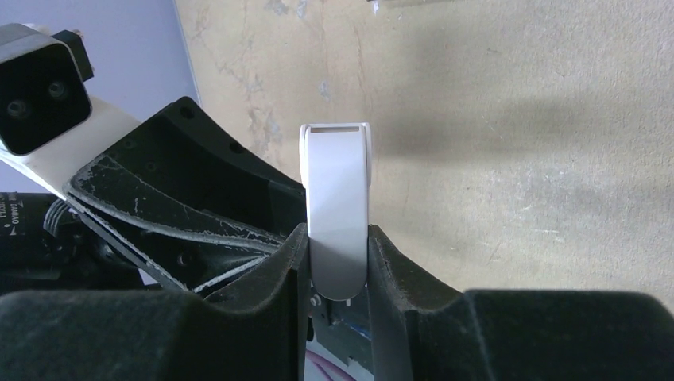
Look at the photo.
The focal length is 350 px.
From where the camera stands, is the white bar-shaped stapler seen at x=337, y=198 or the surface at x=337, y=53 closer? Going with the white bar-shaped stapler seen at x=337, y=198.
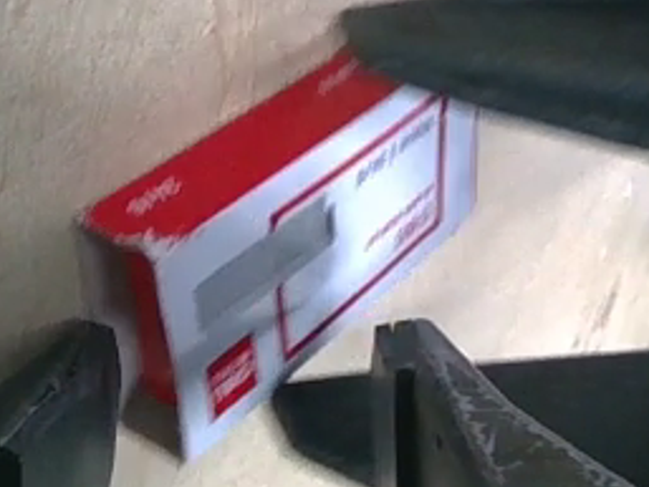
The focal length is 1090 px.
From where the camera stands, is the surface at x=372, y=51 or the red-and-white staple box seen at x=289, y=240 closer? Going with the surface at x=372, y=51.
